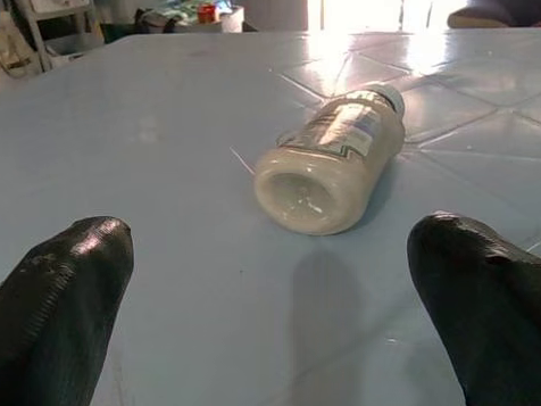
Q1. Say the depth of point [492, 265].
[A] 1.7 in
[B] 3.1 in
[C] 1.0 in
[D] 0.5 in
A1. B

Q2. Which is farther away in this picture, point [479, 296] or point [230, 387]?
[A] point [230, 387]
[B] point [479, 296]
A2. A

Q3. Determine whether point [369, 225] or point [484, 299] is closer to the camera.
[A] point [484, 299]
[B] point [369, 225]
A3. A

